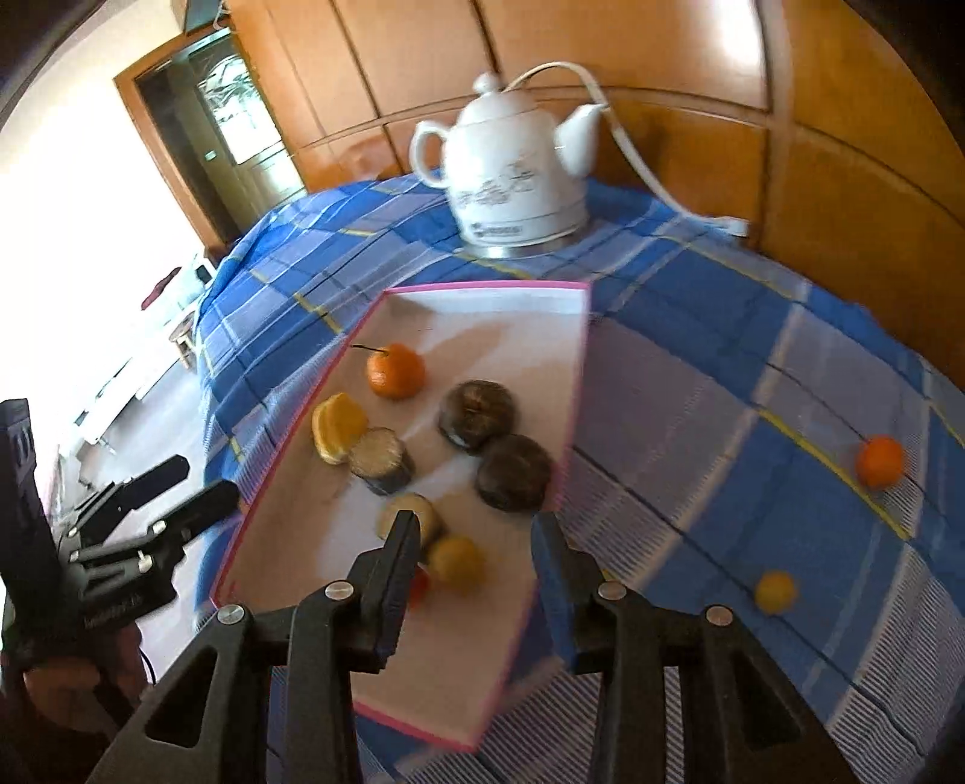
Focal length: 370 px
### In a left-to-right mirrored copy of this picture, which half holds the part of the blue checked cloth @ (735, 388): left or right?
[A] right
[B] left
[B]

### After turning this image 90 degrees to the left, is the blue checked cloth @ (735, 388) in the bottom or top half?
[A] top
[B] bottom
[A]

